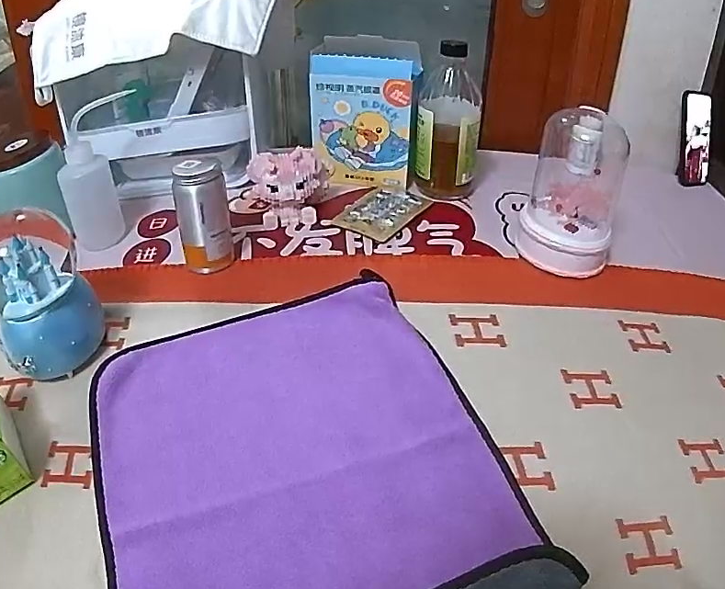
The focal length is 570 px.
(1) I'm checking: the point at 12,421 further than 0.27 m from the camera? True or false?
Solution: True.
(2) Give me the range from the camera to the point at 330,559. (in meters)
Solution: 0.332 m.
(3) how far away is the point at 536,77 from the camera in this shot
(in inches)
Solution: 31.1 in.
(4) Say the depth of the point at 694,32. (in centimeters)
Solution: 70.7 cm.
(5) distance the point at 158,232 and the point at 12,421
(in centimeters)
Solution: 30.3 cm.
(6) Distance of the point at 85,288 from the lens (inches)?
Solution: 18.4 in.
